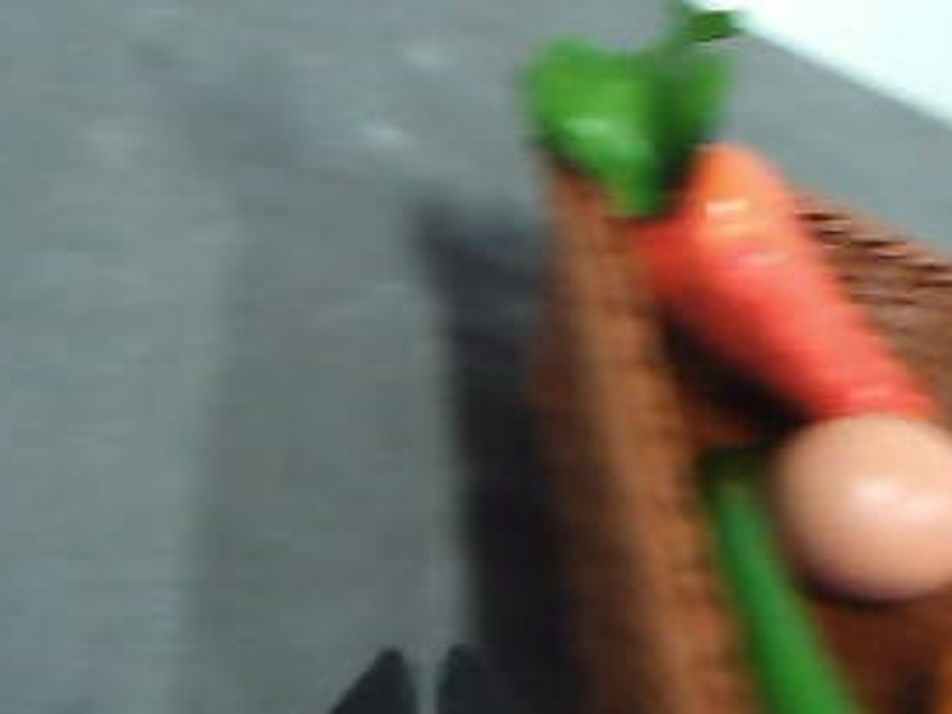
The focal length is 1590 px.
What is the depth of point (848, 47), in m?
0.796
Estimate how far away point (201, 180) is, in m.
0.427
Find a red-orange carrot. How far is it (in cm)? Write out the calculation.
Location: (740, 274)
Edges: (712, 352), (828, 273)
Apparent span = sqrt((828 - 712)^2 + (352 - 273)^2) = 140 px
Real span: about 3.5 cm
Depth = focal length * real span / apparent span = 1590 * 3.5 / 140 = 39.8 cm
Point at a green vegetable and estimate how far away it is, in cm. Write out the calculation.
Location: (624, 117)
Edges: (562, 39), (707, 131)
Apparent span = sqrt((707 - 562)^2 + (131 - 39)^2) = 172 px
Real span: about 4.2 cm
Depth = focal length * real span / apparent span = 1590 * 4.2 / 172 = 38.8 cm
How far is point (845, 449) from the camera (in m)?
0.373
